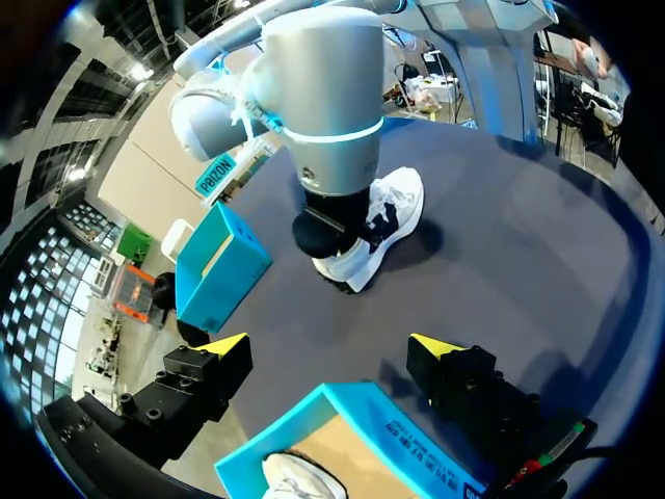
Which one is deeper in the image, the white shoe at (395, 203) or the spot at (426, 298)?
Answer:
white shoe at (395, 203)
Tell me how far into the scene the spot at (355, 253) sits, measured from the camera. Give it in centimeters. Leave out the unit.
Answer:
36.4
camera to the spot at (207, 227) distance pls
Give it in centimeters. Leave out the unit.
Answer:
76.9
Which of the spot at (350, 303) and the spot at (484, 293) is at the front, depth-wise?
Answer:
spot at (484, 293)
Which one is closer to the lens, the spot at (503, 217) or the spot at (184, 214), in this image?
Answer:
spot at (503, 217)
